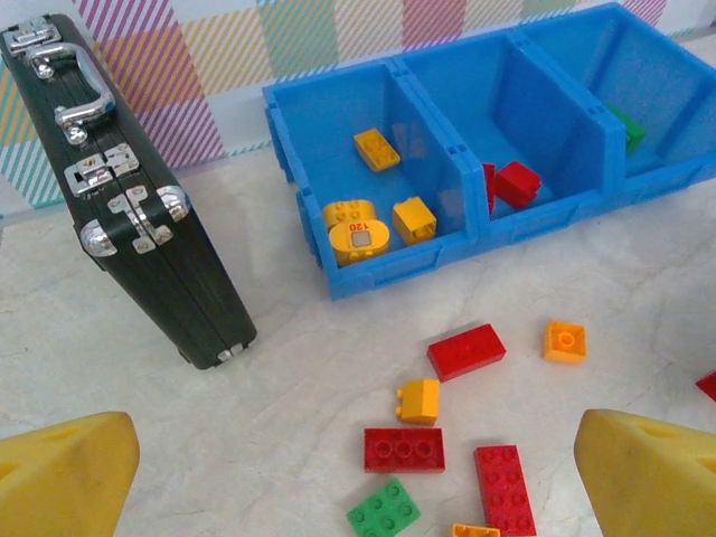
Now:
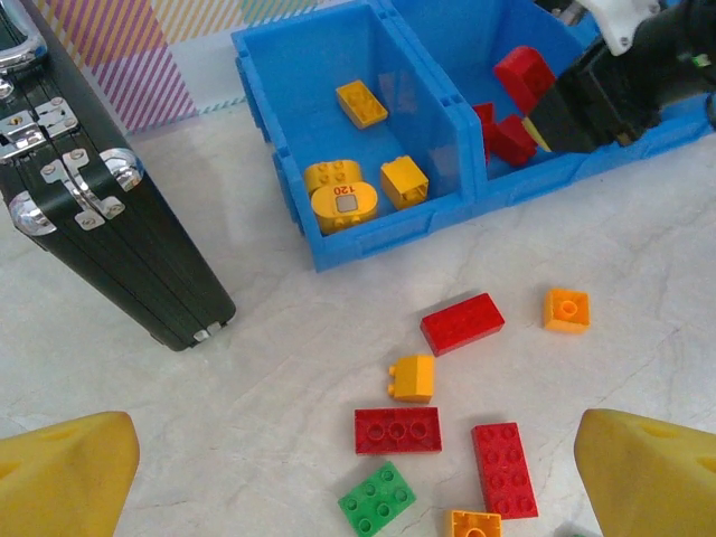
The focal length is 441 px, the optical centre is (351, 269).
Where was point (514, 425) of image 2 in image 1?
[513, 448]
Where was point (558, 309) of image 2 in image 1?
[557, 340]
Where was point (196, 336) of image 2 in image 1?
[220, 356]
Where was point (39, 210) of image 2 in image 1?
[105, 235]
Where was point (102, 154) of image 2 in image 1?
[158, 191]
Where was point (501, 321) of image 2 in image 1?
[503, 350]
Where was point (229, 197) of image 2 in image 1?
[254, 231]
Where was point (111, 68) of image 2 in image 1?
[154, 115]
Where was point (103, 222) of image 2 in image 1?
[154, 247]
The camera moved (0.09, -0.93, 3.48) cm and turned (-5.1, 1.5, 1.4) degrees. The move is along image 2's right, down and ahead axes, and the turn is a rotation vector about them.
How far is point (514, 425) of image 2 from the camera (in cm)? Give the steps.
In image 1: (513, 448)
Lens distortion: small
Without the rotation = (513, 448) rotated by (5.1, -1.5, -1.4) degrees = (499, 399)
Shift in y = 399 - 425 = -26 px
Pixels from centre = 399 - 269 = 130 px
Depth = (focal length * move down - pixels from centre * move ahead) / shift = (441 * (-0.93) - 130 * 3.48) / (-26) = (-410.13 - 452.4) / (-26) = -862.53 / (-26) = 33.2 cm
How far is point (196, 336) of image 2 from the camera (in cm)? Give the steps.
In image 1: (220, 356)
Lens distortion: small
Without the rotation = (220, 356) rotated by (5.1, -1.5, -1.4) degrees = (211, 320)
Shift in y = 320 - 336 = -16 px
Pixels from centre = 320 - 269 = 51 px
Depth = (focal length * move down - pixels from centre * move ahead) / shift = (441 * (-0.93) - 51 * 3.48) / (-16) = (-410.13 - 177.48) / (-16) = -587.61 / (-16) = 36.7 cm
